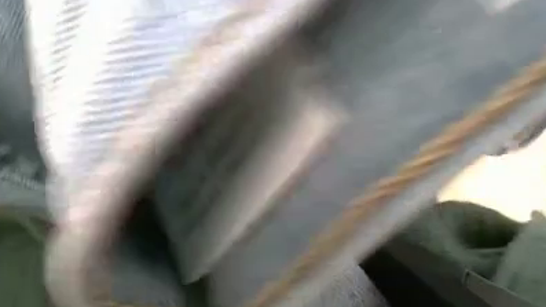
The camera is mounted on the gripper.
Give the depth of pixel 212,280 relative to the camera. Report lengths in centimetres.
6.9 centimetres
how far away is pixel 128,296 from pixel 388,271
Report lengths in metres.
0.047 metres
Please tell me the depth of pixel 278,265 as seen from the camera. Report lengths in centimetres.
6.2 centimetres
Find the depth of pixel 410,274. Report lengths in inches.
3.0 inches
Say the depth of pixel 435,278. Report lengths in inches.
2.9 inches
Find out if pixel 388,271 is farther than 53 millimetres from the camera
yep
